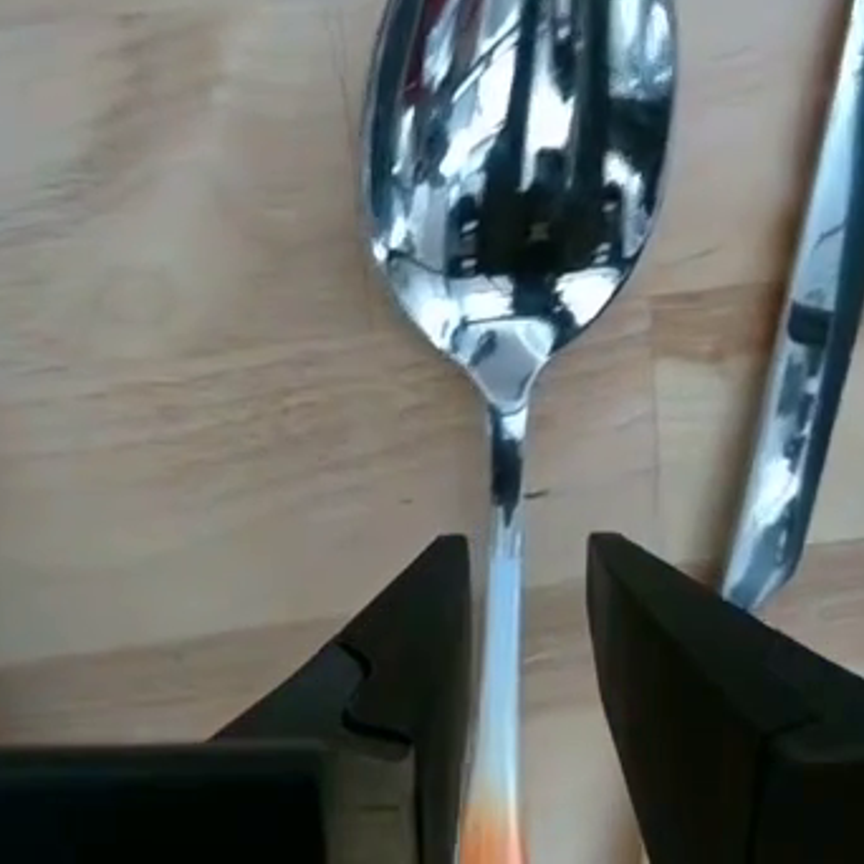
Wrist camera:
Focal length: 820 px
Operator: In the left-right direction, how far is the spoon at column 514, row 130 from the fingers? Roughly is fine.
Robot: 1 millimetre left.
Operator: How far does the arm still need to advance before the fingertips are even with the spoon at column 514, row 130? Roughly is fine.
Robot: Approximately 20 millimetres.
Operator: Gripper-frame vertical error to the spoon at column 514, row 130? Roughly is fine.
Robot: 54 millimetres up.
